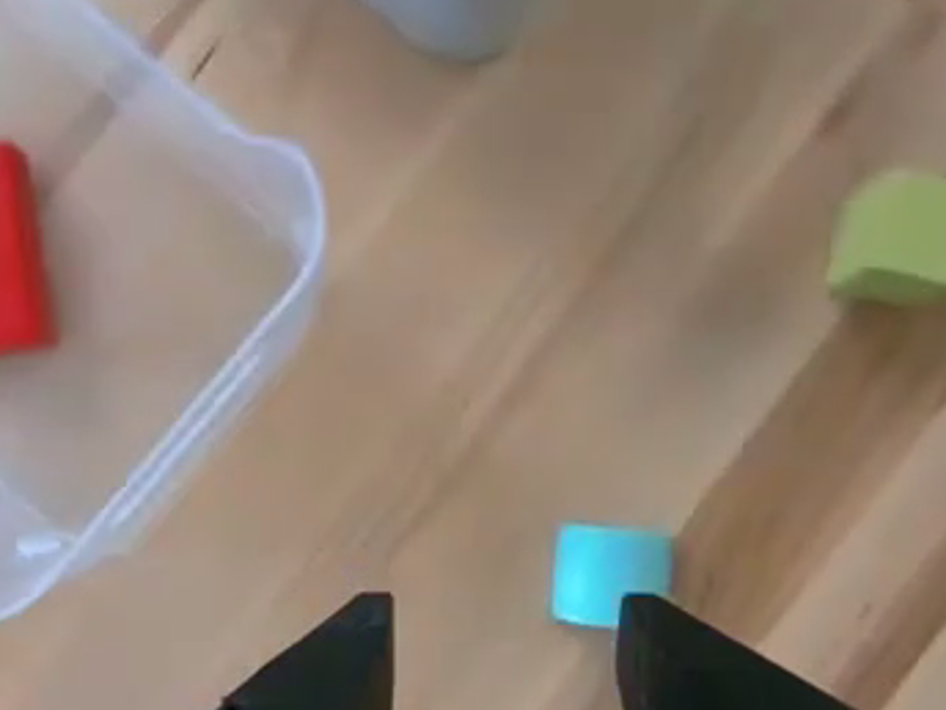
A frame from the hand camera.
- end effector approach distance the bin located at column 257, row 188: 20.3 centimetres
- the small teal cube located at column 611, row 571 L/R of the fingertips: right
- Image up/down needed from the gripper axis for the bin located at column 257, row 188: up
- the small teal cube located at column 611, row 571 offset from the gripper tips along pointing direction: 15.0 centimetres
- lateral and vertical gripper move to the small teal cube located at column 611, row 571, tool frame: right 4.2 centimetres / down 6.2 centimetres
